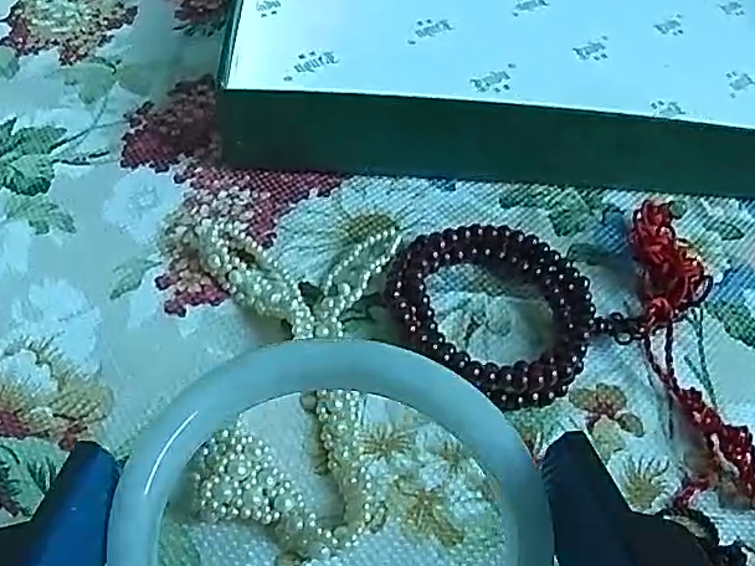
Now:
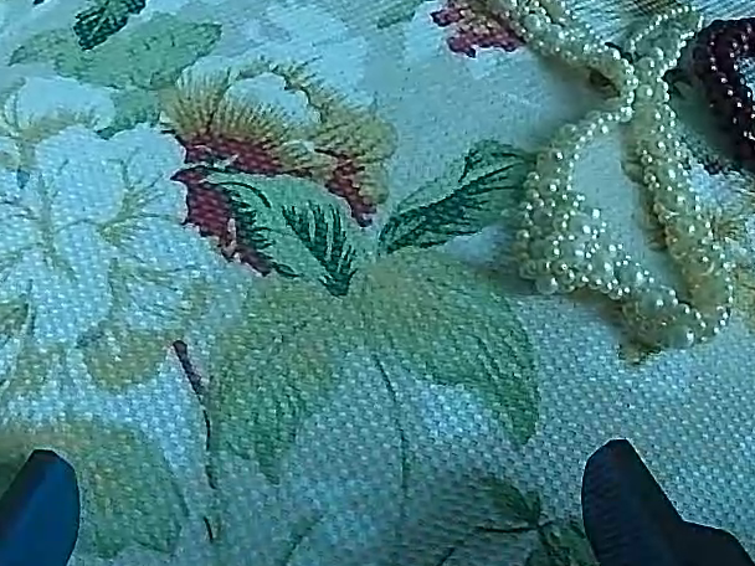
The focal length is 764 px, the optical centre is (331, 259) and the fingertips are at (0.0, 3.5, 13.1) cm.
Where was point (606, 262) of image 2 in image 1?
[257, 496]
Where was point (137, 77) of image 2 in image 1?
out of view
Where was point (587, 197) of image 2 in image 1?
[257, 438]
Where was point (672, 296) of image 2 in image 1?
[312, 518]
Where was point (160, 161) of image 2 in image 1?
out of view
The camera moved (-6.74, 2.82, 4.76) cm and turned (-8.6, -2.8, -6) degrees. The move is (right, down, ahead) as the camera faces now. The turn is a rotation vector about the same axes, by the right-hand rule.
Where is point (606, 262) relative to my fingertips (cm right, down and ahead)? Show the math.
Match in image 1: (257, 496)
Lens distortion: small
With the camera's turn undone = (257, 496) rotated by (8.6, 2.8, 6) degrees = (279, 368)
Disparity in x = 279 − 606 = -327 px
Pixels from centre = 279 − 331 = -52 px
Depth = (focal length × move right − pixels from centre × move ahead) / disparity = (764 × (-6.74) − (-52) × 4.76) / (-327) = (-5149.36 − (-247.52)) / (-327) = -4901.84 / (-327) = 15.0 cm
Right of the camera ≈ 5.7 cm
Down from the camera ≈ 0.1 cm
Offset = (right, down, depth) − fingertips = (5.7, 0.1, 15.0) − (0.0, 3.5, 13.1) = (5.7, -3.4, 1.9) cm
Would the fingertips close on that exact spot? no
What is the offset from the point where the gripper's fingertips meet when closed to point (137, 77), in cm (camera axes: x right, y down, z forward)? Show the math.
Match in image 1: out of view, so can't triangulate
Depth by eye ≈ 17.0 cm
Right of the camera ≈ -4.5 cm
Down from the camera ≈ -4.2 cm
Offset = (right, down, depth) − fingertips = (-4.5, -4.2, 17.0) − (0.0, 3.5, 13.1) = (-4.5, -7.7, 3.9) cm
Would the fingertips close on that exact spot? no
